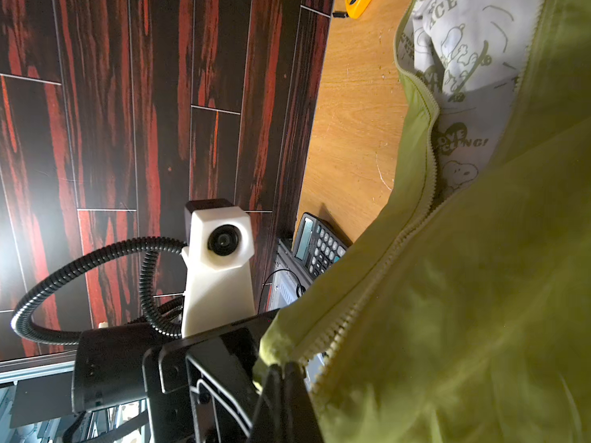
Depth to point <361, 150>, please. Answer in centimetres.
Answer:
48 cm
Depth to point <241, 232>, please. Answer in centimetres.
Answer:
17 cm
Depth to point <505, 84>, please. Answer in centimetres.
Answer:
24 cm
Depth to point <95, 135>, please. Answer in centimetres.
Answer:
52 cm
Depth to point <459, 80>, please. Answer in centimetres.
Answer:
25 cm
